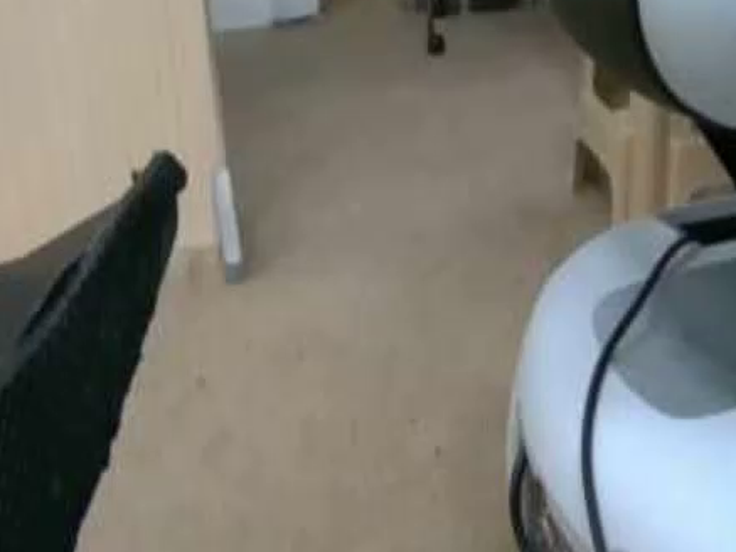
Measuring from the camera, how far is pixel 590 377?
1.928ft

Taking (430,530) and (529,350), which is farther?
(430,530)

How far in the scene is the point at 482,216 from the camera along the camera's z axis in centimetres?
148.3

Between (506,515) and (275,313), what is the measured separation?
51.2 cm

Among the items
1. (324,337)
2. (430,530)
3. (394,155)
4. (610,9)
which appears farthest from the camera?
(394,155)

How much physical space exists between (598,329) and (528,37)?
6.705 ft

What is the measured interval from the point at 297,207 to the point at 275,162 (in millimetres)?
243

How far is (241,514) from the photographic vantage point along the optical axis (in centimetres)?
91.7

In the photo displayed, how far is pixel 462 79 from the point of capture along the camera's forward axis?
2.217 metres

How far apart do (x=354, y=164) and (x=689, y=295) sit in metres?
1.133

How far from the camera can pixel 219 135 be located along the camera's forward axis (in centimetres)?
142.4

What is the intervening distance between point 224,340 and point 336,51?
1471 mm

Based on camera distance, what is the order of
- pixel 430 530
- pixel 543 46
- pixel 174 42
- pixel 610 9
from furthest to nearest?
pixel 543 46
pixel 174 42
pixel 430 530
pixel 610 9

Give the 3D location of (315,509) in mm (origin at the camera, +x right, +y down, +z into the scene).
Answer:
(-53, 188, 907)

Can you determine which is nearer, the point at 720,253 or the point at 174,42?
the point at 720,253

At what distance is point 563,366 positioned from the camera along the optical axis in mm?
639

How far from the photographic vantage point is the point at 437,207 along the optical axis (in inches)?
60.21

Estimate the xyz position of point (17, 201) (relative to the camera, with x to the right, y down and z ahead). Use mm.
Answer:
(-558, -92, 1395)

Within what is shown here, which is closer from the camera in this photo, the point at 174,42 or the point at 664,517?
the point at 664,517

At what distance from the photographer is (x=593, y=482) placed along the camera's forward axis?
54.6 centimetres

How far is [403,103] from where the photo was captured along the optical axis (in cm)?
207.9

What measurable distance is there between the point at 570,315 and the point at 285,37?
7.322ft

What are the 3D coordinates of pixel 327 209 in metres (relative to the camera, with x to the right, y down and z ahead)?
(-0.072, -0.094, 1.571)
